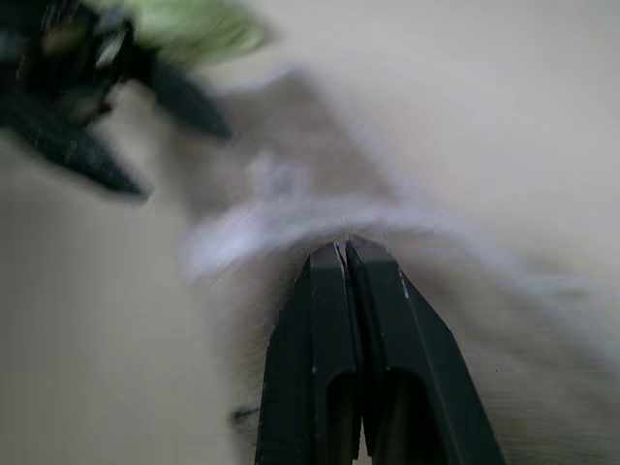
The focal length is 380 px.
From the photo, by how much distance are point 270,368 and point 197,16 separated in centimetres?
35.2

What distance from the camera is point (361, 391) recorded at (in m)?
0.061

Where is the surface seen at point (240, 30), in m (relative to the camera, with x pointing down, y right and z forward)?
(-0.189, -0.060, 0.356)

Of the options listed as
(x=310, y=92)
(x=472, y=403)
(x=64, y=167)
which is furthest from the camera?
(x=310, y=92)

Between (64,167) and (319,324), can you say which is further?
(64,167)

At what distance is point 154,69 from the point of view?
7.07 inches

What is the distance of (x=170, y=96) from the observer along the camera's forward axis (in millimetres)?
177

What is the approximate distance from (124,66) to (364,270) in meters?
0.179

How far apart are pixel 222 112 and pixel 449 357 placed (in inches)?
5.71

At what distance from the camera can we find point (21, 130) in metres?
0.140

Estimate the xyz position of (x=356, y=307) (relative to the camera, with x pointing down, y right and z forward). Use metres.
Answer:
(0.014, 0.010, 0.072)

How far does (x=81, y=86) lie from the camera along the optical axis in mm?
176

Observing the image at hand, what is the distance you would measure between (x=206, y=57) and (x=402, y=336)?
330 mm

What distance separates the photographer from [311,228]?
118mm

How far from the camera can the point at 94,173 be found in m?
0.137

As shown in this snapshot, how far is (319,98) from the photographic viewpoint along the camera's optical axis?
24.3cm

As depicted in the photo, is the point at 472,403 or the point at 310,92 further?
the point at 310,92

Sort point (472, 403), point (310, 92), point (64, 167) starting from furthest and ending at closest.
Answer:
point (310, 92), point (64, 167), point (472, 403)

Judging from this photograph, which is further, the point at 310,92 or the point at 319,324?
the point at 310,92

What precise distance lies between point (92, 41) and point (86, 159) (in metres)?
0.085

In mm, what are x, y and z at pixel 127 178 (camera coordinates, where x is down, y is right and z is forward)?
(-19, -64, 138)

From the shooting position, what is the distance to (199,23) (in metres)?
0.333

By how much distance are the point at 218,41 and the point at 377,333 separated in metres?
0.354
